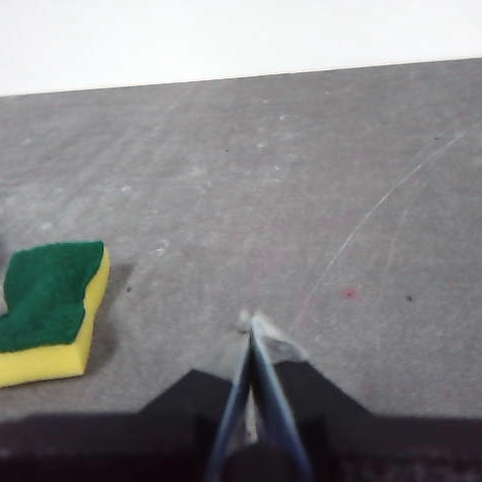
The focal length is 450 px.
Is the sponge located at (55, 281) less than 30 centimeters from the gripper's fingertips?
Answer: yes
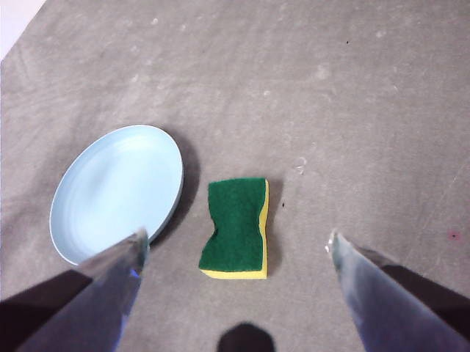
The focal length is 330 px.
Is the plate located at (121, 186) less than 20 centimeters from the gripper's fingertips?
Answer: no
